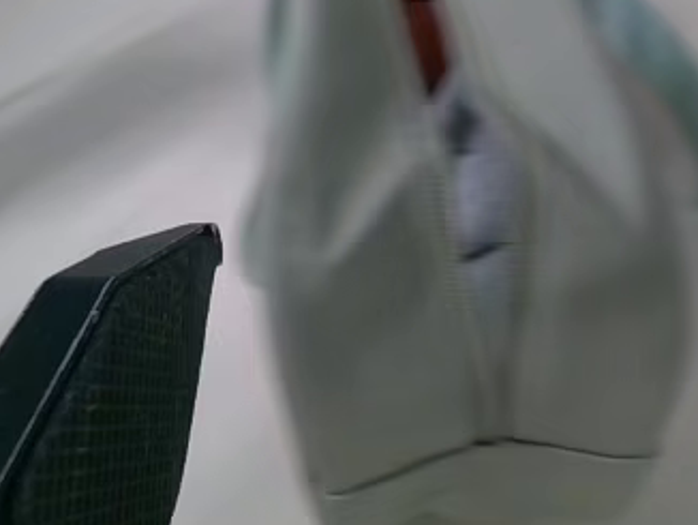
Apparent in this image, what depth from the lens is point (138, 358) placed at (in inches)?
3.12

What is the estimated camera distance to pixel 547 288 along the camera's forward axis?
17.5cm

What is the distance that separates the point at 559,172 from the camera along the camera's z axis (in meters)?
0.168

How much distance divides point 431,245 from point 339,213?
0.021 m

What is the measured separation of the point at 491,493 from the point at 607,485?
0.089 feet

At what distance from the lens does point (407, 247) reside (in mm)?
182

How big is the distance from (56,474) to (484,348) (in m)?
0.132

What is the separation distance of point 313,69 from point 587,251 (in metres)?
0.075

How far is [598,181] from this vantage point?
0.165 m

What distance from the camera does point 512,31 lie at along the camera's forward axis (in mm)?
189

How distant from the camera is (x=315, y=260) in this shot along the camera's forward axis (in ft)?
0.590

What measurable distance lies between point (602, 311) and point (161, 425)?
0.117m

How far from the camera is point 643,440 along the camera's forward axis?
19.1cm

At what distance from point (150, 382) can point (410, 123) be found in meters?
0.120

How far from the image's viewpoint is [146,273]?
0.274 feet

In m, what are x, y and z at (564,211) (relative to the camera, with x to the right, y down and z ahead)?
(0.044, -0.010, 0.168)

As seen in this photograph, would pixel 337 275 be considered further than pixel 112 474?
Yes

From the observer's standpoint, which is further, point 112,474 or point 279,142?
point 279,142

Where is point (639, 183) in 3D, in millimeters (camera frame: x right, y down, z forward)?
(58, -16, 164)

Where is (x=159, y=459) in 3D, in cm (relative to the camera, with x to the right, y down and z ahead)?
(-1.8, 1.9, 8.4)
